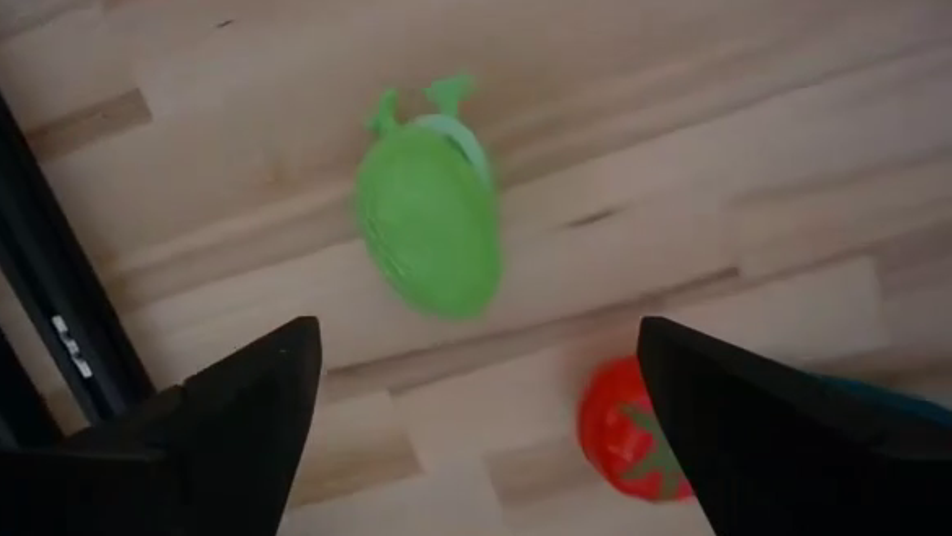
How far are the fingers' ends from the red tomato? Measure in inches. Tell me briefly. 4.2 in in a straight line.
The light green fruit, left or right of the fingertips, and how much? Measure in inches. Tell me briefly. Roughly 0.5 in left.
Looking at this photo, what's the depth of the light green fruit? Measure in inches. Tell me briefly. 7.0 in.
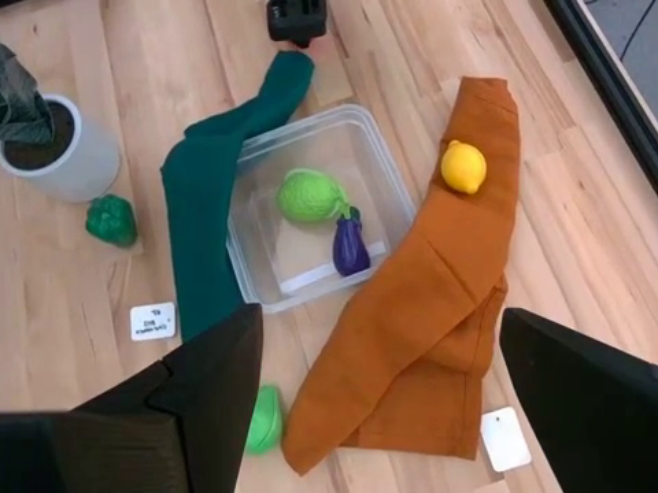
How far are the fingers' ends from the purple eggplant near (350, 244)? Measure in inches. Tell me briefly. 12.7 in in a straight line.
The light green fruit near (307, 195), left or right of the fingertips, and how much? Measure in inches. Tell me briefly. Roughly 1.5 in left.
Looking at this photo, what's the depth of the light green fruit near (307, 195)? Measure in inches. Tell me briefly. 17.1 in.
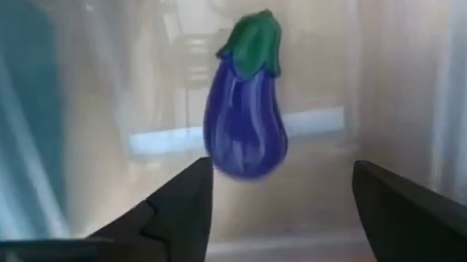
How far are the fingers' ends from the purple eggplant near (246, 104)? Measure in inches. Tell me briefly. 1.4 in in a straight line.
